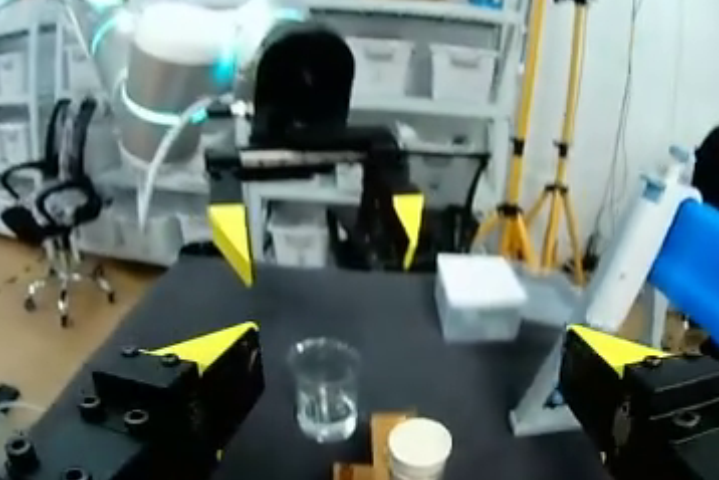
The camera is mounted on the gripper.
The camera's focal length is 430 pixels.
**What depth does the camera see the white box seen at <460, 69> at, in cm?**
Roughly 173 centimetres.

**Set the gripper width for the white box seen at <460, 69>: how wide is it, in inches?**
10 inches

